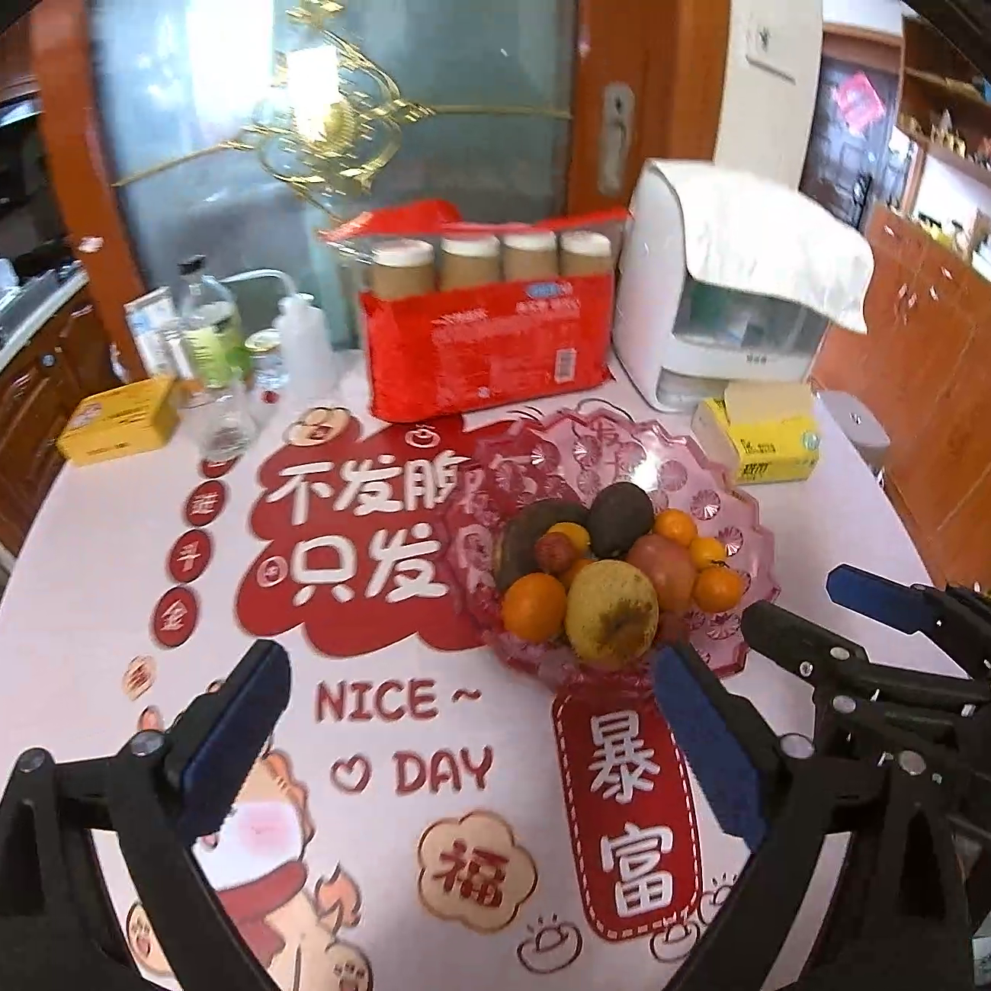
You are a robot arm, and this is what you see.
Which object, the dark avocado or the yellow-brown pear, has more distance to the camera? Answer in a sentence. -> My answer is the dark avocado.
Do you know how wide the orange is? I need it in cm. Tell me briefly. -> Something like 4.2 cm.
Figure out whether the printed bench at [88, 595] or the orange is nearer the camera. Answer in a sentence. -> The orange is closest.
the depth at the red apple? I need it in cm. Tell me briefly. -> 32.0 cm from the camera.
